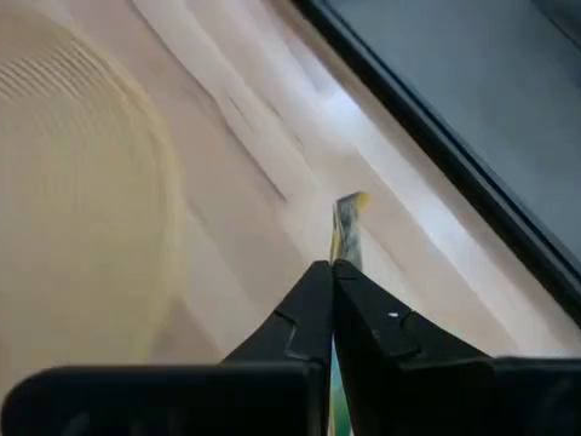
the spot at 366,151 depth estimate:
12 in
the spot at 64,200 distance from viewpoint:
9 in
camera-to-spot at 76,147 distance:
9 in
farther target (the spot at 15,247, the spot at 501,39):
the spot at 501,39
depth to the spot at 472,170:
12 in
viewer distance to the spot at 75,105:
10 in
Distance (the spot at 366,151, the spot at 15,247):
9 in
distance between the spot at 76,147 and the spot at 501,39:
73 in
